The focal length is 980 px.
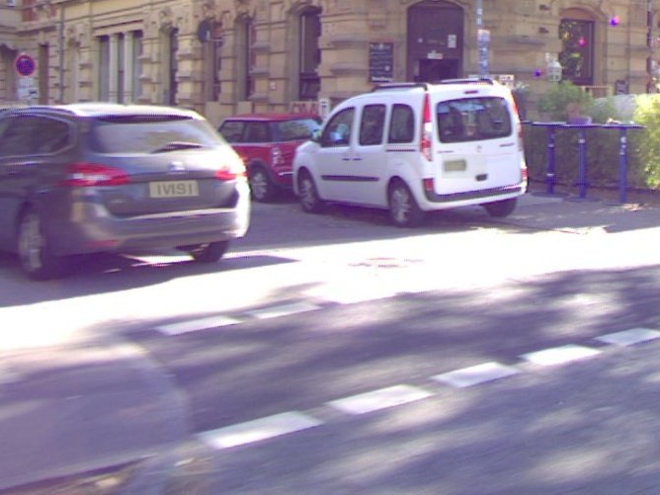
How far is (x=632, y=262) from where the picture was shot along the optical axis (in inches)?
351

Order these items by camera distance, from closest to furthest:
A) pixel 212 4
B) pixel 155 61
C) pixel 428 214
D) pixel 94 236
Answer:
pixel 94 236
pixel 428 214
pixel 212 4
pixel 155 61

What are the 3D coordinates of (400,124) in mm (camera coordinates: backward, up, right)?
(-12867, 1549, 936)

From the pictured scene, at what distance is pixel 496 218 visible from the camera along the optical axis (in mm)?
12945

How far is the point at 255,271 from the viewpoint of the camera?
27.4 feet

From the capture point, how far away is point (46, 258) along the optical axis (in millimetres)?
8467

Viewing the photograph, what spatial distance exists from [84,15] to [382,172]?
76.6 feet

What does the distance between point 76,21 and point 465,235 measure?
2683 cm

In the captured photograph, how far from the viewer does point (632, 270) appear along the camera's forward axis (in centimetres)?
839

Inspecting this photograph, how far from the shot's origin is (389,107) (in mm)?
12836

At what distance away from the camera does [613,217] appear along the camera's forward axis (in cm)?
1244

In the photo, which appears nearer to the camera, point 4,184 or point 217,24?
point 4,184

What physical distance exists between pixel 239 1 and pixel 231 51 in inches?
49.3

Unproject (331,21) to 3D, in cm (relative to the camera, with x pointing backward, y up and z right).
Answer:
(-2090, 468, 1)

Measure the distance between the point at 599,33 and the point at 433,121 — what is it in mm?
10592

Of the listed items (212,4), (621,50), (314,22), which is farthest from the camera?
(212,4)

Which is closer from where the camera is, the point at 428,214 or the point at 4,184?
the point at 4,184

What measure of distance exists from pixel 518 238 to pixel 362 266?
268cm

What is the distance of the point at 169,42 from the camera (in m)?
29.0

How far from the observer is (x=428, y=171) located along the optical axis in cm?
1221

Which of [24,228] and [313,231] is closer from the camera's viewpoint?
[24,228]

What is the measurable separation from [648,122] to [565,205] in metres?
2.31

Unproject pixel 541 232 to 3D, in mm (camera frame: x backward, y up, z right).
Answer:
(-11093, 151, 2424)
